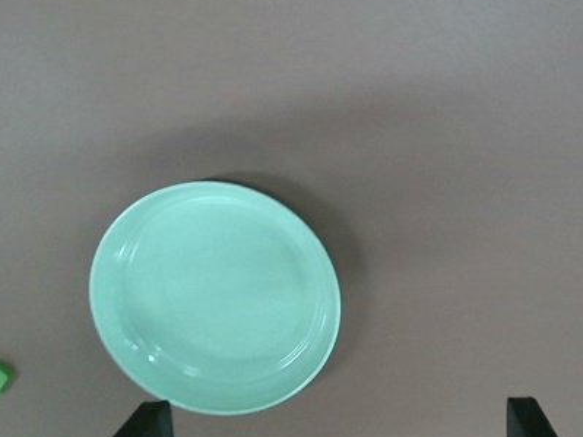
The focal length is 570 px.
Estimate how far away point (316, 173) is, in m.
0.437
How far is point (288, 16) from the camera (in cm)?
40.9
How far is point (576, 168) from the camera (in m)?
0.429
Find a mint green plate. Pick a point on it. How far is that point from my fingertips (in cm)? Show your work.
Where the fingertips would meet: at (340, 408), depth ≈ 16.4 cm
Mint green plate: at (216, 303), depth ≈ 46.1 cm
Forward = object depth - fingertip depth = 46.1 - 16.4 = 29.7 cm
Right of the fingertips ≈ -12.0 cm
Down from the fingertips ≈ 2.2 cm
Total distance = √(forward² + right² + down²) = √(29.7² + (-12.0)² + 2.2²) = 32.1 cm
